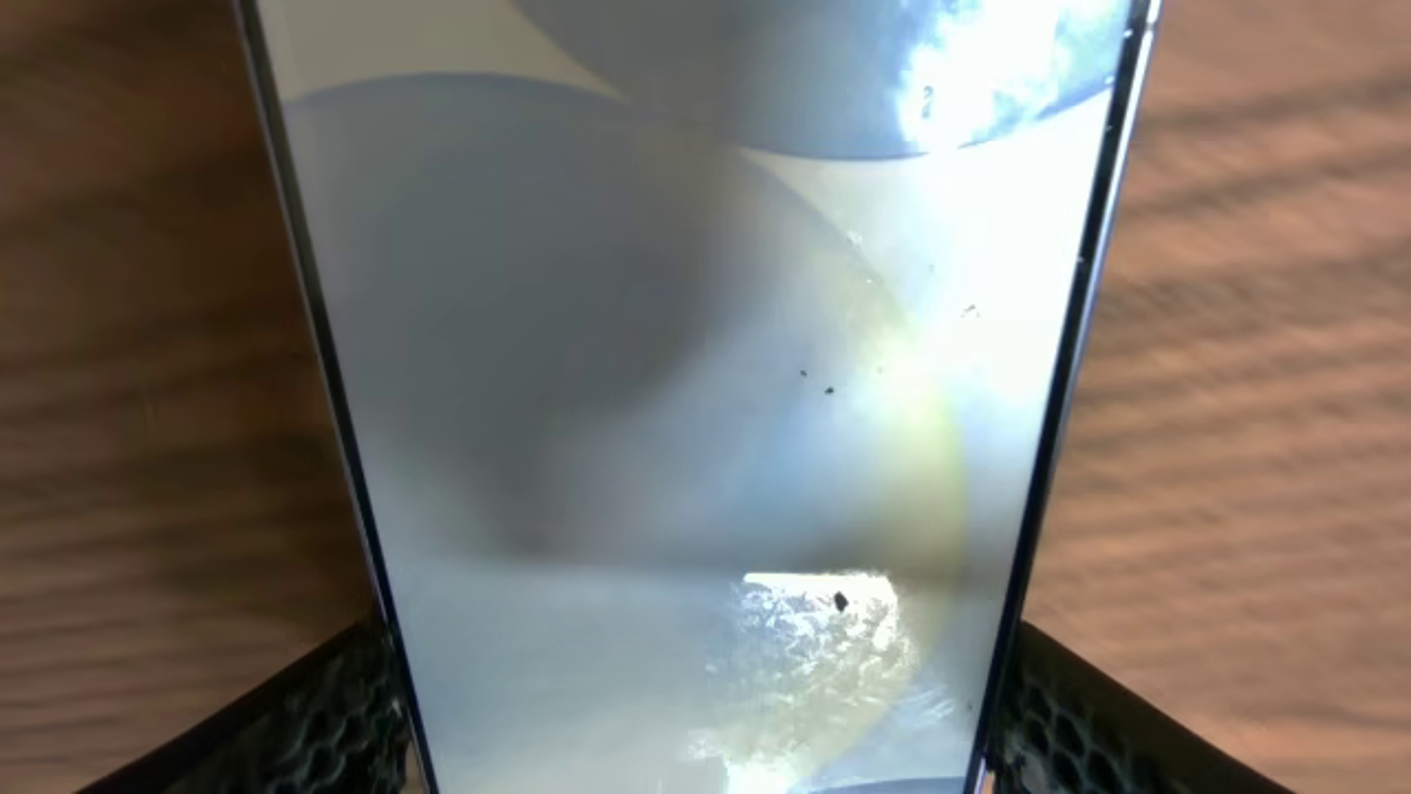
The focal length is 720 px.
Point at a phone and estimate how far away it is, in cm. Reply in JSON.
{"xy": [697, 230], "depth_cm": 6.5}
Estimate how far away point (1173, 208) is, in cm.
8.3
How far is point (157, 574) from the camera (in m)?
0.092
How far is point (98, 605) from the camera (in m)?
0.093
